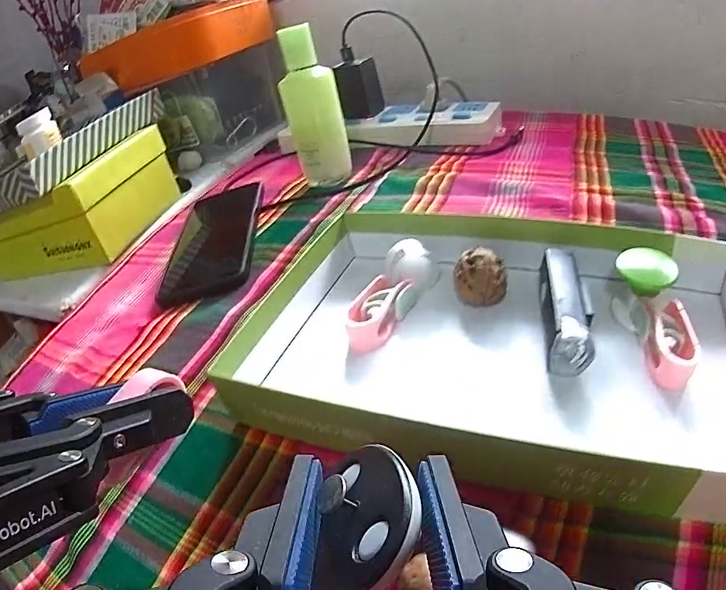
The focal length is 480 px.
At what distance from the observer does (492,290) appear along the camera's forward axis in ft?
0.795

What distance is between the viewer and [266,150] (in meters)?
0.599

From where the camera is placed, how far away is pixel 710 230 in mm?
264

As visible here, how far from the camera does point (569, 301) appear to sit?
8.04 inches

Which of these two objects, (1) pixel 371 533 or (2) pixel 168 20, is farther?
(2) pixel 168 20

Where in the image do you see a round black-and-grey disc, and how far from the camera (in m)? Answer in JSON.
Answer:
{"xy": [368, 536], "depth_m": 0.096}

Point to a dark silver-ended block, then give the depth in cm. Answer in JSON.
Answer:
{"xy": [566, 312], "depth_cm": 19.8}

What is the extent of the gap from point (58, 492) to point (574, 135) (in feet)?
1.649

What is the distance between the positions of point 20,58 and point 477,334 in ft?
3.967

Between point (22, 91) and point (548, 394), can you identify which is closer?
point (548, 394)

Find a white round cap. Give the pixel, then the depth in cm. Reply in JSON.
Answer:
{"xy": [411, 261], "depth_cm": 26.4}

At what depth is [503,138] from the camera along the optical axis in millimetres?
458

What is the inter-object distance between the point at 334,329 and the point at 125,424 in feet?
0.471

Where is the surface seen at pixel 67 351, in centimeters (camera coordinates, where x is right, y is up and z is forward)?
(-23.9, -3.9, 33.1)

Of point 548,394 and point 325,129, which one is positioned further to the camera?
point 325,129

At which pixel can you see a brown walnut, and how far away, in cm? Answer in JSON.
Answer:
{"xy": [479, 273], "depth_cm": 24.1}

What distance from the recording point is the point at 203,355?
282 millimetres

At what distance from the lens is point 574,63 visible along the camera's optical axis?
1.719ft

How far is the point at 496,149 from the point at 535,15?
0.833 feet

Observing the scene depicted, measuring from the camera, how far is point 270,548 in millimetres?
76

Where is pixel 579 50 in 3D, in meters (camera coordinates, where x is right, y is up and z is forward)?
(0.273, 0.322, 0.512)
